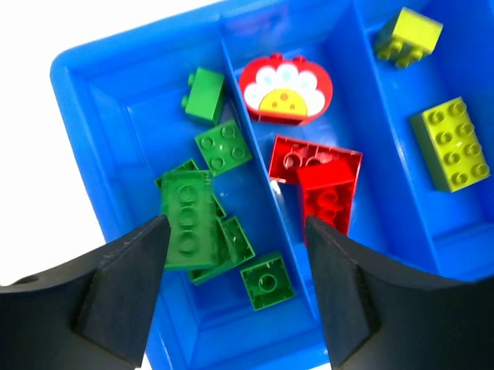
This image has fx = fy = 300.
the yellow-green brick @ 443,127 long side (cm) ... 6
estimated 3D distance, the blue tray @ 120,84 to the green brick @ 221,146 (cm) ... 8
